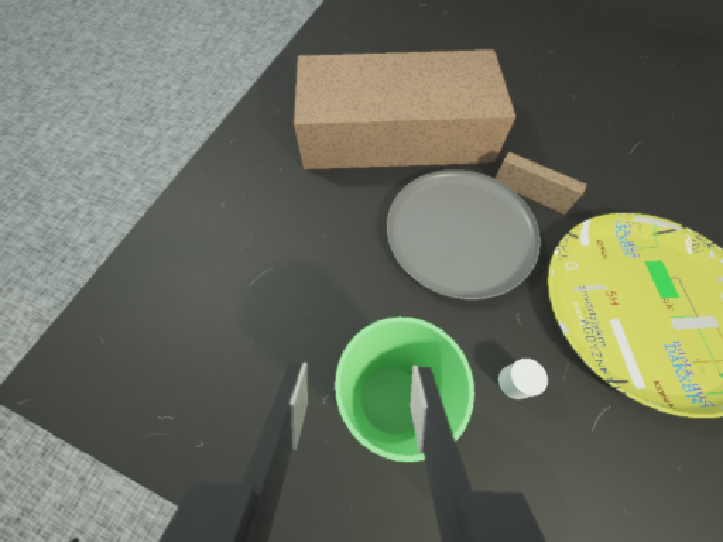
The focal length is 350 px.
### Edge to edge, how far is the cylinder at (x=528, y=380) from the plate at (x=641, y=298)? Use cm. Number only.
4.4

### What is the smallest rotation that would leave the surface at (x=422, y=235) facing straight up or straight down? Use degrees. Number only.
0

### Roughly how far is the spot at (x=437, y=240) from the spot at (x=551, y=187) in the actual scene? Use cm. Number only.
14.3

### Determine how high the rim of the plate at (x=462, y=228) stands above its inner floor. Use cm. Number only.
1.0

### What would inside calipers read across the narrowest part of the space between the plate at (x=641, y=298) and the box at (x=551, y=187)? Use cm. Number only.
2.4

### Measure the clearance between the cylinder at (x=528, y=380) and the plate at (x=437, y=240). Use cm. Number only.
6.8

